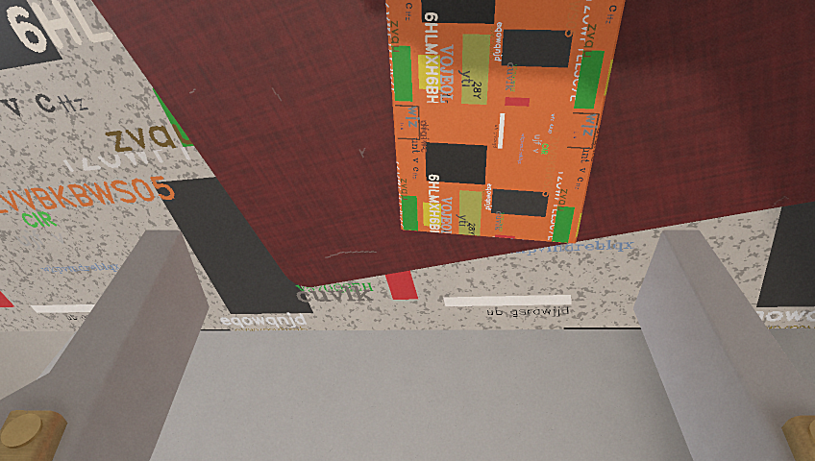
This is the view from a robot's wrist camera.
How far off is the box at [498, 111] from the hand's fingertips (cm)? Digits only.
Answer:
12.9
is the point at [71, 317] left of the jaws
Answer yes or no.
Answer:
Yes.
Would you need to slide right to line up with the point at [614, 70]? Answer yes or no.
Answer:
Yes.
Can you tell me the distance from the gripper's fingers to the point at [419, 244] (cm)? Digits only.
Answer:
20.1
